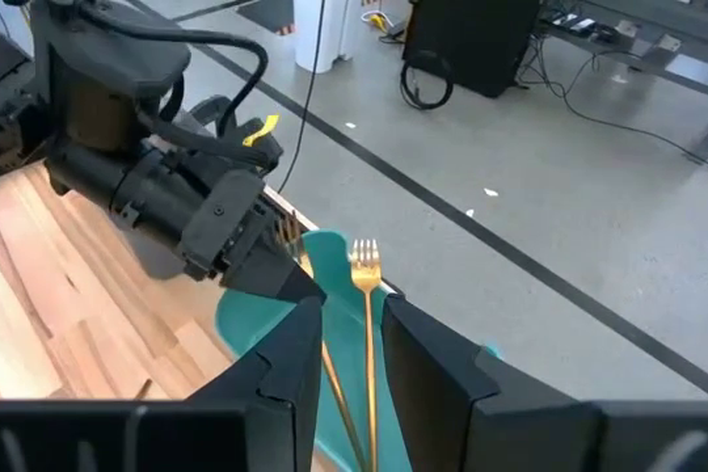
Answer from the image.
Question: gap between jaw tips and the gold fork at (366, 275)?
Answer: 28.4 cm

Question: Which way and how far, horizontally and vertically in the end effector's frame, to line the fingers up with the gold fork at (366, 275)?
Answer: 3.6 cm right; 11.4 cm down

